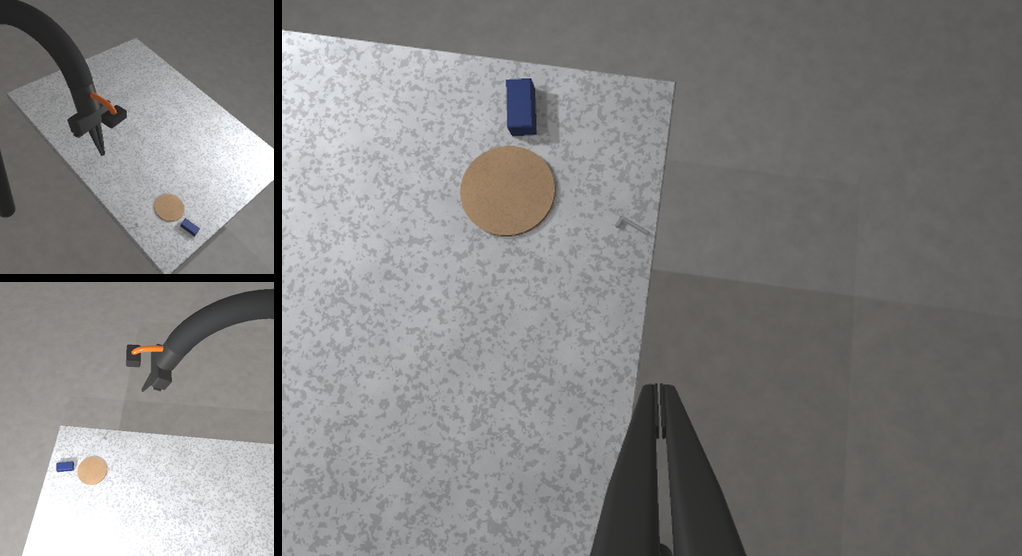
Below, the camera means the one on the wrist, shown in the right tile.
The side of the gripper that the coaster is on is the left.
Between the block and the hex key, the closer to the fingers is the hex key.
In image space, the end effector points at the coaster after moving up.
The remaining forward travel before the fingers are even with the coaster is 0.288 metres.
